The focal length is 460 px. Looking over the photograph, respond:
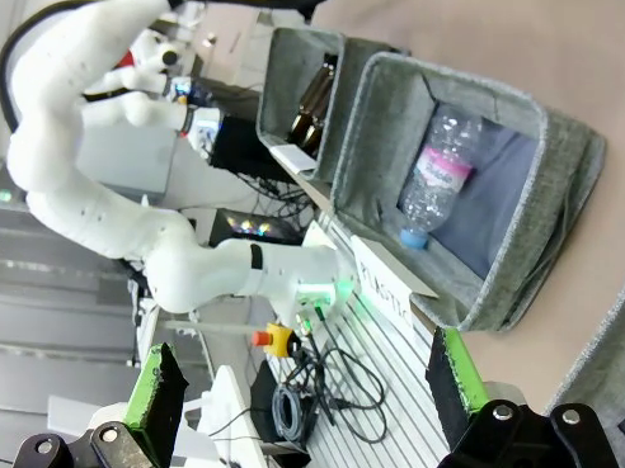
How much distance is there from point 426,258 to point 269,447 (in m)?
0.691

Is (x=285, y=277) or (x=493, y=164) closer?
(x=493, y=164)

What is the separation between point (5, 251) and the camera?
357.2 centimetres

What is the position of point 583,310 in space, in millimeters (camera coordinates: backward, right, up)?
(-372, 249, -69)

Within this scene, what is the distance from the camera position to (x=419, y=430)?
0.705 meters

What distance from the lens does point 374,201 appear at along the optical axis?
2.074 ft

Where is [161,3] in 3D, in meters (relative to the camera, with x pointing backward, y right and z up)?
(-0.590, -0.214, 0.336)

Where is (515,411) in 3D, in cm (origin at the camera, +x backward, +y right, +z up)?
(-9.7, 4.8, -4.2)

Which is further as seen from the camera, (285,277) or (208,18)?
(208,18)

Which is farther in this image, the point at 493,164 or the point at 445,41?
the point at 445,41

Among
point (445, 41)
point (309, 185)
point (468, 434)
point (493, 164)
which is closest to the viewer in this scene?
point (468, 434)

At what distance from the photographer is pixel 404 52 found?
2.134 feet

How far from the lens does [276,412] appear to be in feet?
3.453

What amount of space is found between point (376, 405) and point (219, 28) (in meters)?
1.903

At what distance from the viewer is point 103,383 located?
9.689 ft

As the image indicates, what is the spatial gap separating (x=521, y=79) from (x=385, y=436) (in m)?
0.627

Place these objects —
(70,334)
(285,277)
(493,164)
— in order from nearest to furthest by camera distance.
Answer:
1. (493,164)
2. (285,277)
3. (70,334)

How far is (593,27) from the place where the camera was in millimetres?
377

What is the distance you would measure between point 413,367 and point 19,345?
3168 mm

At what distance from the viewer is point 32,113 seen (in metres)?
0.544

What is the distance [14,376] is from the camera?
2.607 m

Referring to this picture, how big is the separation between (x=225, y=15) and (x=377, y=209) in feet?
5.796

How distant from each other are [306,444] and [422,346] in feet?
1.412
